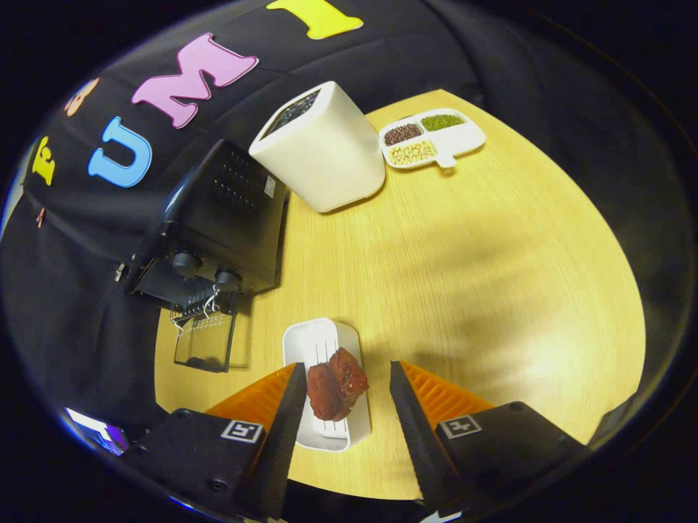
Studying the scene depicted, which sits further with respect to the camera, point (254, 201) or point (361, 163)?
point (254, 201)

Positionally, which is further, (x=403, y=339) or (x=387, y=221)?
(x=387, y=221)

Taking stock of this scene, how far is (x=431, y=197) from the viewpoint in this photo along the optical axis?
25.5 centimetres

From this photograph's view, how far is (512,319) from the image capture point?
160 mm

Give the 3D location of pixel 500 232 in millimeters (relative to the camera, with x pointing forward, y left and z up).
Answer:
(195, -146, 33)

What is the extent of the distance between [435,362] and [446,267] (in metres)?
0.102

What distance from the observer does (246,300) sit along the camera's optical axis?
1.240 feet

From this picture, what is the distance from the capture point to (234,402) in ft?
0.272

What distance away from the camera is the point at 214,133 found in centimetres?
53.9

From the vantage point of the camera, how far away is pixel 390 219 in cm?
27.4

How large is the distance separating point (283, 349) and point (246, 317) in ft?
0.573

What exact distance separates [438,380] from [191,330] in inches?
22.64

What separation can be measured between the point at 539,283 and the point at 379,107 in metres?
0.628

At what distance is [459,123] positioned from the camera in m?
0.261

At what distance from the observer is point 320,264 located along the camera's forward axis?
0.309 metres

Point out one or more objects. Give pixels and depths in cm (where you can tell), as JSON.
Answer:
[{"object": "food", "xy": [337, 384]}, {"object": "white divided dish", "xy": [432, 138], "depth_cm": 27.0}, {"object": "pale wooden table", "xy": [468, 276], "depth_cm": 19.9}, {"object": "white rectangular tray", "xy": [316, 341], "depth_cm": 25.2}, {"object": "black toaster oven", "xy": [219, 217], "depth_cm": 27.5}]

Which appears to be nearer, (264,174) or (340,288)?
(340,288)

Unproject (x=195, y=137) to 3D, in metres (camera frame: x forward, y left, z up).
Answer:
(0.532, 0.477, 0.456)
